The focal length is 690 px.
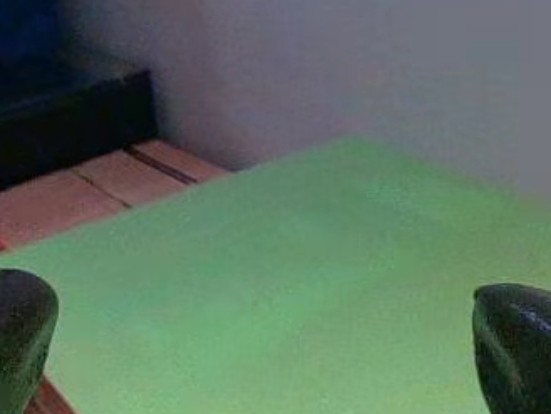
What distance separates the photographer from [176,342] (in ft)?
1.538

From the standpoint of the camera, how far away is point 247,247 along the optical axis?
58.0cm

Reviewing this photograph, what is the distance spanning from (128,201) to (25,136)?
0.170 m

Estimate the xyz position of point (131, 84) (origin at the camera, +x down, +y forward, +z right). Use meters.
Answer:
(-0.169, 0.941, -0.201)

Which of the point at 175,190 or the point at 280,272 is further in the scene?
the point at 175,190

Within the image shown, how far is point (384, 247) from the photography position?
1.902 ft

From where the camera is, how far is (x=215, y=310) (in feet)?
1.648

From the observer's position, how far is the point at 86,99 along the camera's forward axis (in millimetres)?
901

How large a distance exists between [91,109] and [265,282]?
486 millimetres

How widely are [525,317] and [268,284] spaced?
446mm

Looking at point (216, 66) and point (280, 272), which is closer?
point (280, 272)

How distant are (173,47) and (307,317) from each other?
1.749ft

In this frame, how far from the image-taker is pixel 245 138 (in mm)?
877

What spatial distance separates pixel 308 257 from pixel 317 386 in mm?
148

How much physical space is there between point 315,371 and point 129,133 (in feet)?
1.972

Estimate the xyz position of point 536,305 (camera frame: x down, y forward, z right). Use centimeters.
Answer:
(1.3, 9.1, 3.4)

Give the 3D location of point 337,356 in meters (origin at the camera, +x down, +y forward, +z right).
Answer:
(0.101, 0.460, 0.041)

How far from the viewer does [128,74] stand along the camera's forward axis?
938 mm

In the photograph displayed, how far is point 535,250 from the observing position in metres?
0.574

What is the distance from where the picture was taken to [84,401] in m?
0.418
